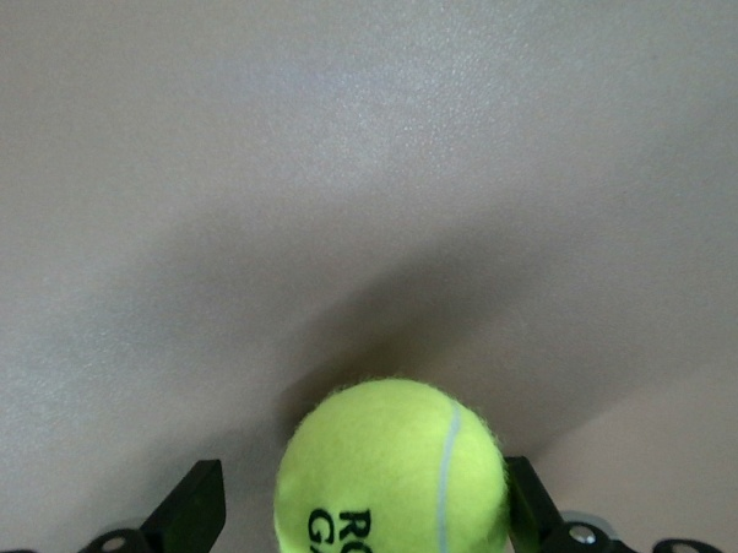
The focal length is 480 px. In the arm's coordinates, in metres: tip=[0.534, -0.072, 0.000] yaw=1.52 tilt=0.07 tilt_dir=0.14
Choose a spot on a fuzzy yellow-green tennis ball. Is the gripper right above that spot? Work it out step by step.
Fuzzy yellow-green tennis ball: pixel (390, 489)
Where the gripper would land: (364, 468)
Error right in the picture ≈ 0.009 m
Error up in the picture ≈ 0.020 m (as if seen from straight overhead; perspective puts the point's pixel below the landing spot)
Picture right, in the arm's axes = (cos(yaw), sin(yaw)) = (cos(1.52), sin(1.52)) = (0.051, 0.999)
Picture up, in the arm's axes = (-sin(yaw), cos(yaw)) = (-0.999, 0.051)
Move = error right × picture right + error up × picture up = 0.009 × (0.051, 0.999) + 0.020 × (-0.999, 0.051) = (-0.020, 0.010) m
New position = tip + move = (0.534, -0.072) + (-0.020, 0.010) = (0.514, -0.062) m
Length of the move = √((-0.020)² + 0.010²) = 0.022 m
Lined up (within 0.02 m)? 0.022 ≥ 0.02, so no
